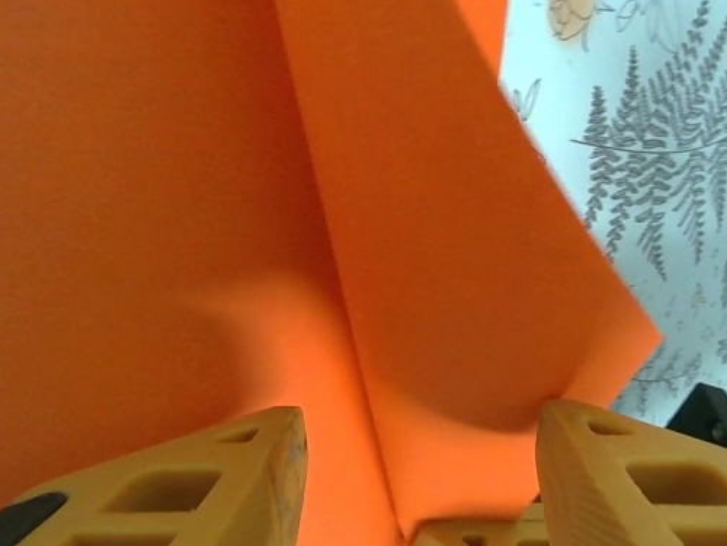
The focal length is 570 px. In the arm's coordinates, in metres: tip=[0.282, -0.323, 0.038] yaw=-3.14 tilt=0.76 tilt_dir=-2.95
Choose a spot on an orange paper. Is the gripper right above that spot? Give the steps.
Orange paper: at (249, 184)
Going straight down, the gripper lands at: (330, 367)
Gap right in the image ≈ -0.012 m
Gap up in the image ≈ 0.040 m
Image right, in the arm's axes = (cos(yaw), sin(yaw)) = (cos(-3.14), sin(-3.14)) = (-1.000, -0.002)
Image up, in the arm's axes = (-sin(yaw), cos(yaw)) = (0.002, -1.000)
Move = gap right × image right + gap up × image up = -0.012 × (-1.000, -0.002) + 0.040 × (0.002, -1.000) = (0.012, -0.040) m
Goal = tip + move = (0.282, -0.323) + (0.012, -0.040) = (0.294, -0.363) m
Length of the move = √(0.012² + (-0.040)²) = 0.042 m
Lined up (within 0.02 m)? 0.042 ≥ 0.02, so no
